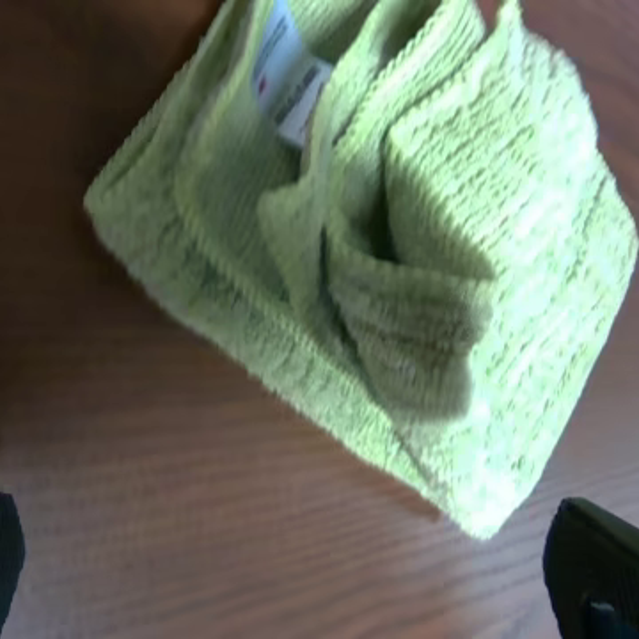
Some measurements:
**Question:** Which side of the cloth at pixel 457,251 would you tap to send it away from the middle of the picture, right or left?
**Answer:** left

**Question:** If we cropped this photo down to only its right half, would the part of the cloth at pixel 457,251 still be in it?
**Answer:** yes

